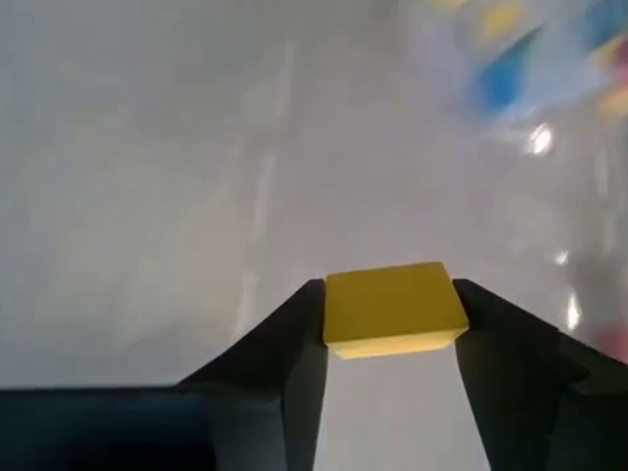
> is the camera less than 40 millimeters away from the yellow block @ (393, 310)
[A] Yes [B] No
B
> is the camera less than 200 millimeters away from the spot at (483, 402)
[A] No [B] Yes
B
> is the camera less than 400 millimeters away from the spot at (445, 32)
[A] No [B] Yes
B
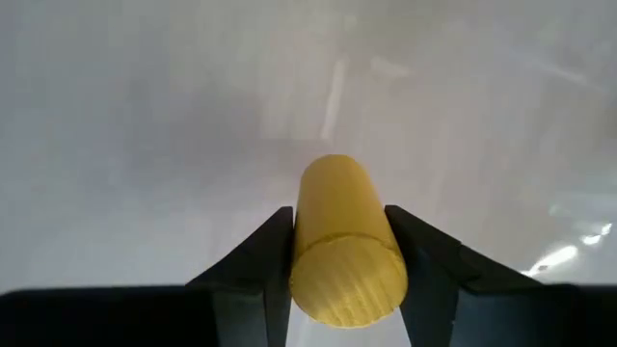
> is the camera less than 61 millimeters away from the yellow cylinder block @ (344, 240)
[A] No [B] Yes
A
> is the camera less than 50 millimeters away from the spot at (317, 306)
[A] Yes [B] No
B
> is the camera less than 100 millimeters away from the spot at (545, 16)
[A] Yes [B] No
B
